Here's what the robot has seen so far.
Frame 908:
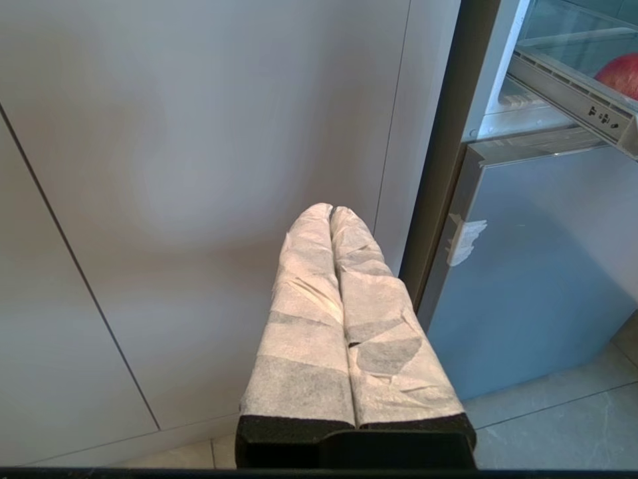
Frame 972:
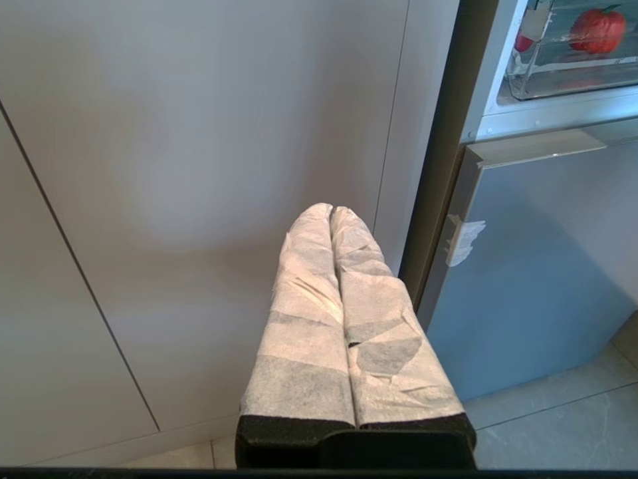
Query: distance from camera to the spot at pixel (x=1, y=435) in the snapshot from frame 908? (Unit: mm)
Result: 785 mm.
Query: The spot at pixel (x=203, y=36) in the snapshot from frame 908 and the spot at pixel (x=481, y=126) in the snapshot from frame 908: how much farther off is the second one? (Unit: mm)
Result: Around 191 mm deeper.
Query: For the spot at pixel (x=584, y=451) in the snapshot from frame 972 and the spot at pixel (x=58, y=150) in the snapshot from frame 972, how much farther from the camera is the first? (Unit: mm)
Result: About 657 mm further away.
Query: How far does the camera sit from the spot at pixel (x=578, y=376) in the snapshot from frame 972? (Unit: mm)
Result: About 1276 mm.
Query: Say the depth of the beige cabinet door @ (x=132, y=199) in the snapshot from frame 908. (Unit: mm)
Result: The camera is 536 mm from the beige cabinet door @ (x=132, y=199) in the snapshot from frame 908.
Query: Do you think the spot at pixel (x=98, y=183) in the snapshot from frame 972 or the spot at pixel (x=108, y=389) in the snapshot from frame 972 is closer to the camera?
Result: The closer one is the spot at pixel (x=98, y=183) in the snapshot from frame 972.
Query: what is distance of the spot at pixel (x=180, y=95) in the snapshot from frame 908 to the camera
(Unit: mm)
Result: It's 470 mm away.
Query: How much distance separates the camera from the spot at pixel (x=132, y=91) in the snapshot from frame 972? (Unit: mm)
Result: Roughly 451 mm.
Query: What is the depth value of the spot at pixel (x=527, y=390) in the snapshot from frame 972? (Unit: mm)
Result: 1237 mm.
